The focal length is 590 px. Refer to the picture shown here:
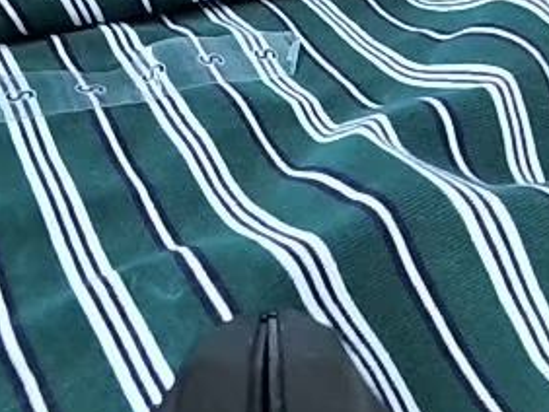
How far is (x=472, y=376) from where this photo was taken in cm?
10.6

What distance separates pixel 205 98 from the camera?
168mm

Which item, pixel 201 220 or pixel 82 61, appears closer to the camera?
pixel 201 220

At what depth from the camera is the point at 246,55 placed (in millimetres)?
182

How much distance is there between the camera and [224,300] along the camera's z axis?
113 mm

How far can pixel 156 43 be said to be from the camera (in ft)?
0.616

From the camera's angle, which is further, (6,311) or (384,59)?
(384,59)

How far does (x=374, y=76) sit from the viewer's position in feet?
0.569

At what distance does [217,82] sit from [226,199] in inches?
1.92

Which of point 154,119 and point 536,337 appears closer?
point 536,337

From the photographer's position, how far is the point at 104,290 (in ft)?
0.392

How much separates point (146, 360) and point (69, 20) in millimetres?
125

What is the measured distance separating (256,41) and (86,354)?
114mm

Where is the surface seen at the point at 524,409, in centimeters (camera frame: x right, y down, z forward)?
(4.5, 3.6, 10.2)

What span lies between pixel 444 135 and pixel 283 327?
8.3cm

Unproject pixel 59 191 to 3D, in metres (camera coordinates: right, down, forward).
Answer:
(-0.050, -0.003, 0.139)

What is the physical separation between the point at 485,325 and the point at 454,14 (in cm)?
12.0

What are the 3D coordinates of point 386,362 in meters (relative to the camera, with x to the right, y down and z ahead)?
(0.021, 0.029, 0.107)

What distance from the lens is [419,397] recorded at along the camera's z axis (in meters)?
0.104

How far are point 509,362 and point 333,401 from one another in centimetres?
5.1

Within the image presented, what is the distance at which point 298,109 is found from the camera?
6.43 inches
